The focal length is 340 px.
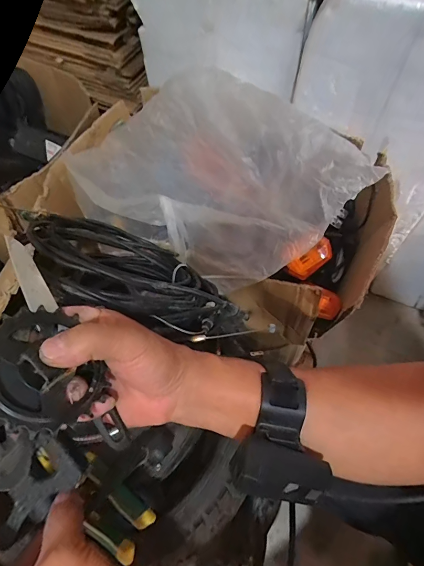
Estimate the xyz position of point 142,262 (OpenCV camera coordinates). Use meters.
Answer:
(-0.094, -0.028, 0.467)

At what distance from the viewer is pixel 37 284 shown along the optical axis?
259 millimetres

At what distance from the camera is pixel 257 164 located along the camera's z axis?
479 mm

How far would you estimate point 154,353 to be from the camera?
0.785ft

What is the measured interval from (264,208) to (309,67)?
0.790 feet

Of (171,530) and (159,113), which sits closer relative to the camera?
(171,530)

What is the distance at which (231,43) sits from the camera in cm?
53.9

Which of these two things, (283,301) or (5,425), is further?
(283,301)

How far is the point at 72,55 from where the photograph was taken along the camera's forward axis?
0.686 m

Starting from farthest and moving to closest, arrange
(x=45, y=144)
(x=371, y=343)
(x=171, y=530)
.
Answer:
(x=371, y=343), (x=45, y=144), (x=171, y=530)

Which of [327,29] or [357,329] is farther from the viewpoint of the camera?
[357,329]

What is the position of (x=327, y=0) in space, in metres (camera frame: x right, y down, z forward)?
(0.153, -0.376, 0.460)

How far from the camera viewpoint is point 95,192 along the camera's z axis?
53.1cm

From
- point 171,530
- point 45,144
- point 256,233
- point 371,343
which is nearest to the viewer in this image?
point 171,530

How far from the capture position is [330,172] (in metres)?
0.431

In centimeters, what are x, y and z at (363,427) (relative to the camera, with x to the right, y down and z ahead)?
(12.0, 11.4, 27.2)

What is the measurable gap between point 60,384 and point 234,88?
0.430 metres

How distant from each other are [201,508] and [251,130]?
0.457 meters

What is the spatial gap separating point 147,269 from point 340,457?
313 millimetres

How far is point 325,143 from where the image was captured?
1.460 ft

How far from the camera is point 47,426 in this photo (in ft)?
0.709

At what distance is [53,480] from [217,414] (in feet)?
0.447

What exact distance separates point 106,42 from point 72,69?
119 mm
